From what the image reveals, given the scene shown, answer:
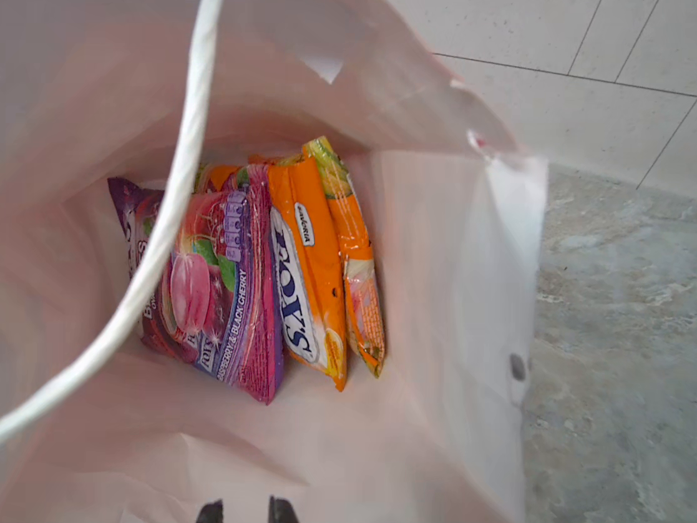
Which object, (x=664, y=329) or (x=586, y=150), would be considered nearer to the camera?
(x=664, y=329)

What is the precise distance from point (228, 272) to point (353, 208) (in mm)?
84

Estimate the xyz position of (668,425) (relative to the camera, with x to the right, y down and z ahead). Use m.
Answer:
(0.199, 0.100, 0.327)

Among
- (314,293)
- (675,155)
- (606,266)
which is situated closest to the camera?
(314,293)

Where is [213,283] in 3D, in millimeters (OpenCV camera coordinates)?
(-86, 13, 254)

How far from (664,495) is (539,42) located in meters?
0.363

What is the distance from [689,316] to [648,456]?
125 mm

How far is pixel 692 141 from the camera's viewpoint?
47.0 centimetres

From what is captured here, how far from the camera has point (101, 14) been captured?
3.86 inches

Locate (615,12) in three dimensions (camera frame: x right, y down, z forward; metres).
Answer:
(0.212, -0.194, 0.433)

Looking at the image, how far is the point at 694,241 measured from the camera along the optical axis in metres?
0.441

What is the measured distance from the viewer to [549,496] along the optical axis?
288 mm

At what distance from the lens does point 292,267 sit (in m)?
0.246

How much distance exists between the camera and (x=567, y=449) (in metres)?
0.308

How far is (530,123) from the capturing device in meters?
0.510

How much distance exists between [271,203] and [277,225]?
0.040ft

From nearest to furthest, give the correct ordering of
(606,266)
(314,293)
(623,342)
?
(314,293), (623,342), (606,266)

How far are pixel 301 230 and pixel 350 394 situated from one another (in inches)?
4.34

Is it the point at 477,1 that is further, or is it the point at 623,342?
the point at 477,1

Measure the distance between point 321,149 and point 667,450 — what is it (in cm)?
28.2

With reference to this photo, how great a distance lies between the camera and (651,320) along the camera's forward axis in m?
0.382

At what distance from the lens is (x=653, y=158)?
0.490 metres

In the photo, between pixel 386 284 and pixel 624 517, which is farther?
pixel 624 517
